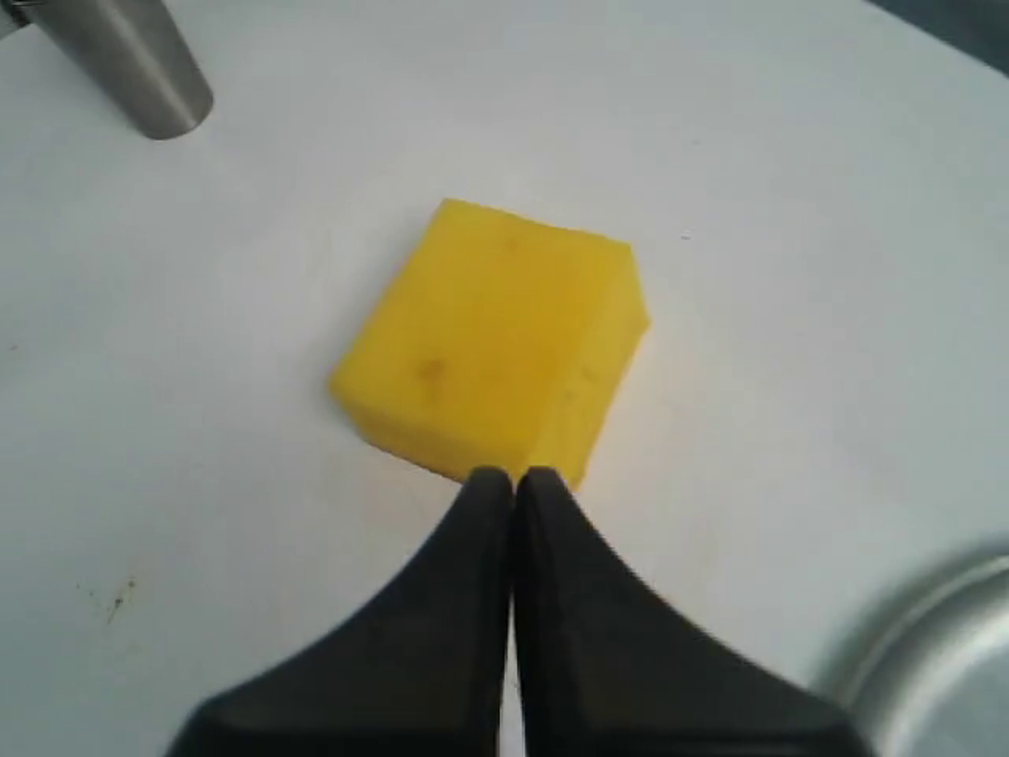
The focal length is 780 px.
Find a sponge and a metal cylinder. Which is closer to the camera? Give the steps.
Sponge: at (489, 341), depth ≈ 33.5 cm
Metal cylinder: at (136, 62), depth ≈ 49.9 cm
Comparison: 33.5 < 49.9
Closer to the camera: sponge
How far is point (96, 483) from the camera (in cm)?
41.4
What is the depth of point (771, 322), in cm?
39.2
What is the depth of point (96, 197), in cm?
53.8
